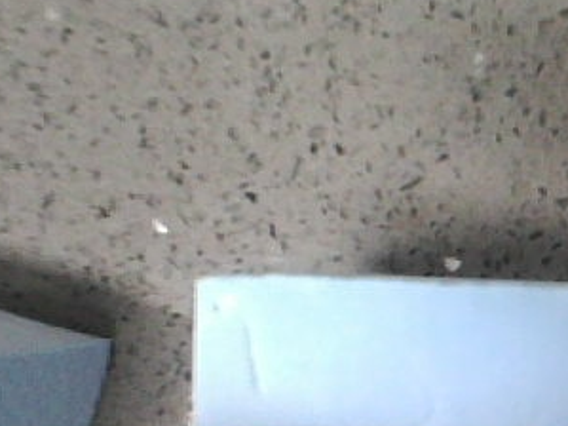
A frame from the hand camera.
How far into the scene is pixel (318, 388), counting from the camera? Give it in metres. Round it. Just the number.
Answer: 0.12
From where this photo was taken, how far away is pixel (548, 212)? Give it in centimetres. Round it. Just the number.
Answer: 18
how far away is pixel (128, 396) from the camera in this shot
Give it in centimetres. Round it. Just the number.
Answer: 21
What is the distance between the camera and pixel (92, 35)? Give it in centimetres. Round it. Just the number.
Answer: 22
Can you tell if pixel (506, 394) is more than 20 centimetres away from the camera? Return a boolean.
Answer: False
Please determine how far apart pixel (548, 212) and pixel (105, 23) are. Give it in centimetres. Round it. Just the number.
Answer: 11
